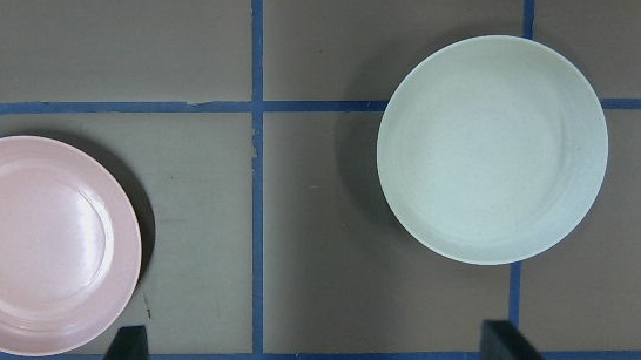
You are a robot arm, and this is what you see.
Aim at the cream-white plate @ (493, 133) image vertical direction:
up
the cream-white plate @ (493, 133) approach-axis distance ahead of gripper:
340 millimetres
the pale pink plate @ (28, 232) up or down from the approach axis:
down
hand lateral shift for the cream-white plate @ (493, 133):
right 189 millimetres
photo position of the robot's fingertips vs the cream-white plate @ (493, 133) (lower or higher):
lower
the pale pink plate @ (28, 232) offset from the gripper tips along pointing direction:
342 millimetres
